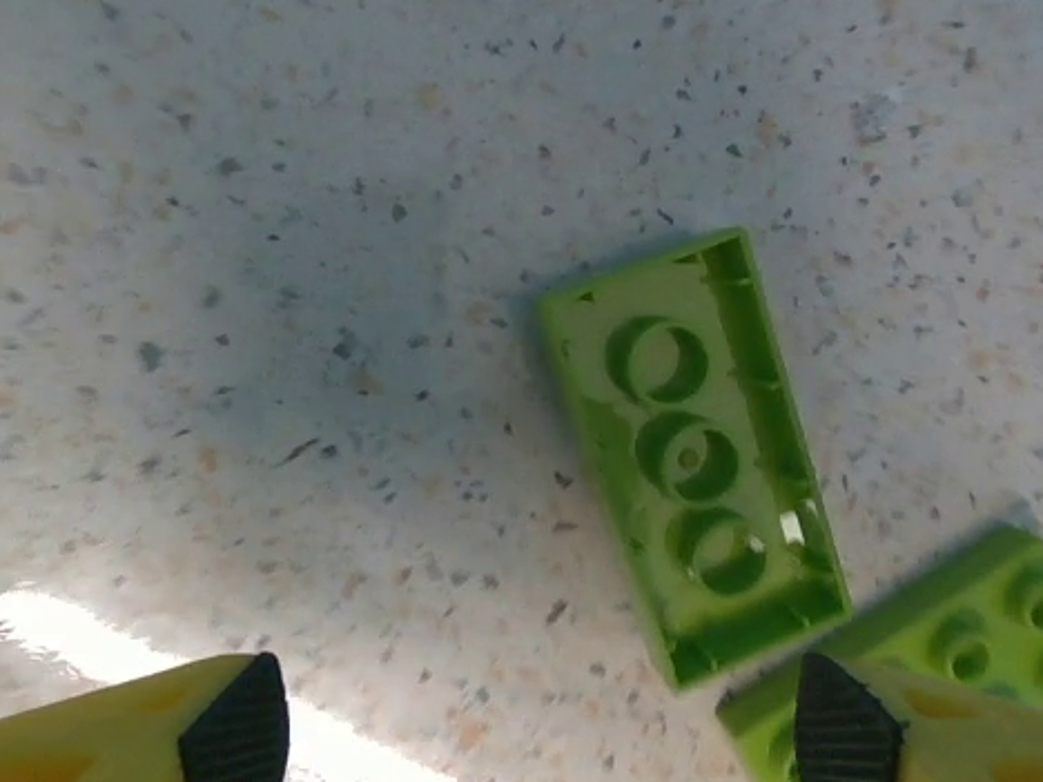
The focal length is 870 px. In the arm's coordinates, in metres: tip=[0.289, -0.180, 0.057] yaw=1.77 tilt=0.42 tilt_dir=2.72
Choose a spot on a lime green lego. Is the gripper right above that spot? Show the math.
Lime green lego: pixel (667, 362)
Spot straight below the gripper: (472, 566)
Offset right in the image ≈ 0.028 m
Offset up in the image ≈ 0.032 m
Image right, in the arm's axes = (cos(yaw), sin(yaw)) = (cos(1.77), sin(1.77)) = (-0.198, 0.980)
Image up, in the arm's axes = (-sin(yaw), cos(yaw)) = (-0.980, -0.198)
Move = offset right * image right + offset up * image up = 0.028 * (-0.198, 0.980) + 0.032 * (-0.980, -0.198) = (-0.037, 0.021) m
New position = tip + move = (0.289, -0.180) + (-0.037, 0.021) = (0.252, -0.159) m
Length of the move = sqrt((-0.037)^2 + 0.021^2) = 0.043 m
Lined up (within 0.02 m)? 0.043 >= 0.02, so no
